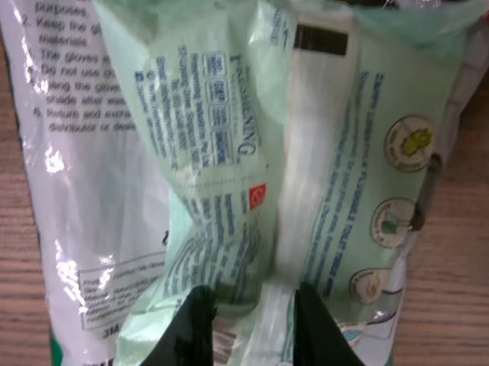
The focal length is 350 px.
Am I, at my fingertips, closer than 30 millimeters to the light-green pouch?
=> No
